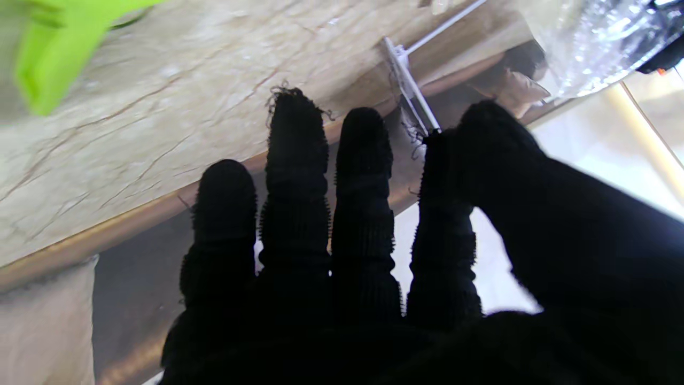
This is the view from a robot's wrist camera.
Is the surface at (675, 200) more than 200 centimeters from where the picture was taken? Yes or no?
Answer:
no
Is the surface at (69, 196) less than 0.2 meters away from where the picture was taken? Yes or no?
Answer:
no
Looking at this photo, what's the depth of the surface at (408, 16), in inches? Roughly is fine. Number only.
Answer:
13
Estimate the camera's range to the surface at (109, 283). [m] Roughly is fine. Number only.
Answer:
0.41
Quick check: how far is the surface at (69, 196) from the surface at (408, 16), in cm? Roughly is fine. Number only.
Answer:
43
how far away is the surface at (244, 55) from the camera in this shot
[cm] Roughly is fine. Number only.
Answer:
25
